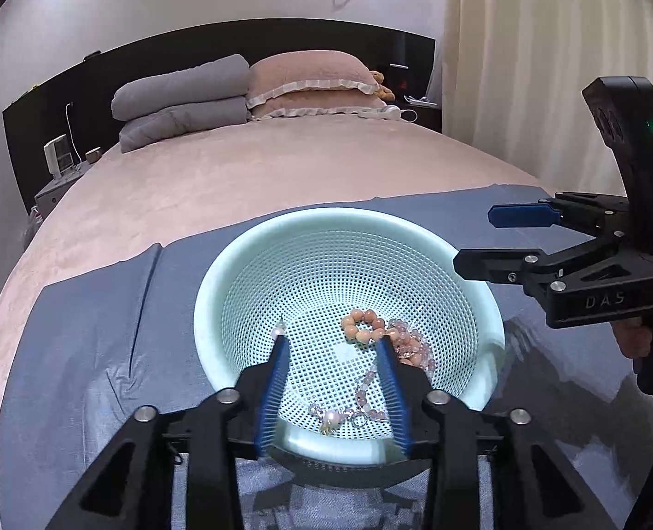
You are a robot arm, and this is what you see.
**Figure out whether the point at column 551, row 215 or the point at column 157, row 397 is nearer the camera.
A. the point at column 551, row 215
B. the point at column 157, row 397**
A. the point at column 551, row 215

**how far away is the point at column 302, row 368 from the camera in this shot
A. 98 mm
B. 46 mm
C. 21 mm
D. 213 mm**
D. 213 mm

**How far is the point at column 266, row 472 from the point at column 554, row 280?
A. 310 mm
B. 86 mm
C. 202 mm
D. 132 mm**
C. 202 mm

